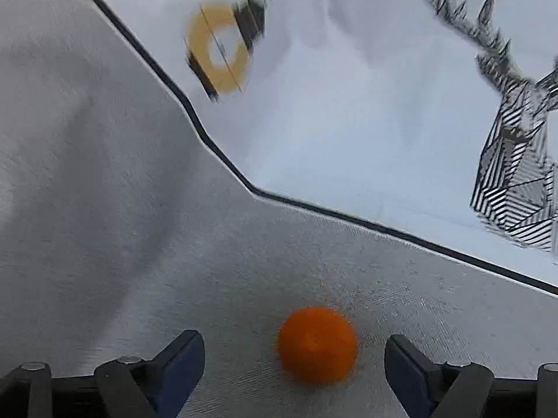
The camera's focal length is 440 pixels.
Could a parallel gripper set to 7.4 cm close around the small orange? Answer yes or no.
yes

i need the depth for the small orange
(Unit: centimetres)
19.0 cm

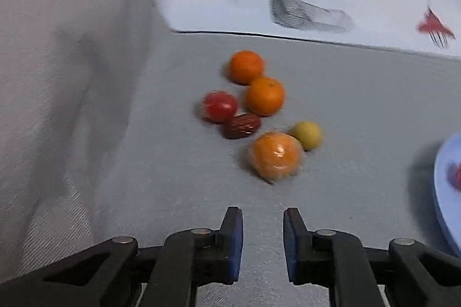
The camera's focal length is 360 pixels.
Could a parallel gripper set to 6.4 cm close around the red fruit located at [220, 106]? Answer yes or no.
yes

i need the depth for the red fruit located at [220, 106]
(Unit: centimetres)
31.9 cm

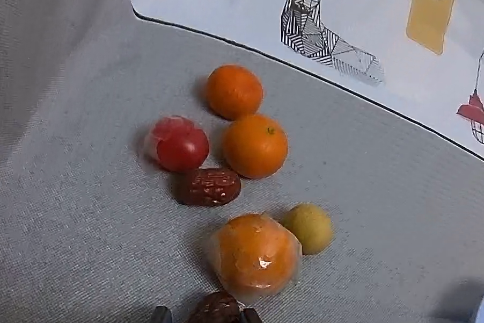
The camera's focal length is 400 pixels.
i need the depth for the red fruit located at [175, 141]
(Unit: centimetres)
20.1 cm

